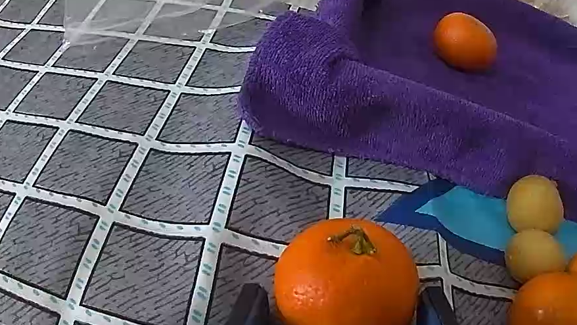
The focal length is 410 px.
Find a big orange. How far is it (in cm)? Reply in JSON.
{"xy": [347, 277], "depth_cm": 10.1}
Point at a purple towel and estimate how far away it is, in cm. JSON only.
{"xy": [350, 79], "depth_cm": 15.1}
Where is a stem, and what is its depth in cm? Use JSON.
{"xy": [361, 245], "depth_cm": 10.7}
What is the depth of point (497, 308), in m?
0.141
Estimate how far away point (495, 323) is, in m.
0.136
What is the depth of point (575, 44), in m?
0.302
